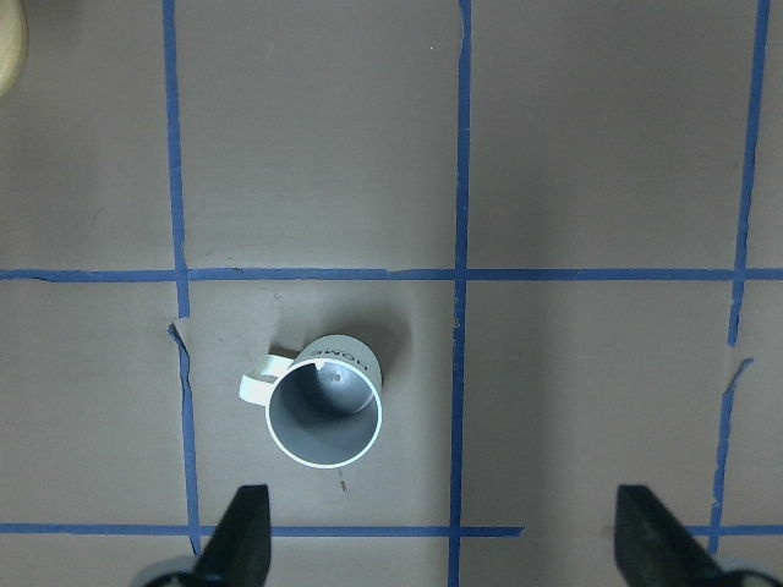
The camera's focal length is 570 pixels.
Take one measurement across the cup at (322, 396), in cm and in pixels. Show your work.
Actual span ≈ 8.7 cm
Endpoints: (294, 359), (365, 452)
Span in the image = sqrt((365 - 294)^2 + (452 - 359)^2) = 117 px
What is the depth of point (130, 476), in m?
0.519
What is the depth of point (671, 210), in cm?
48.3
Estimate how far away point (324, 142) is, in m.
0.475
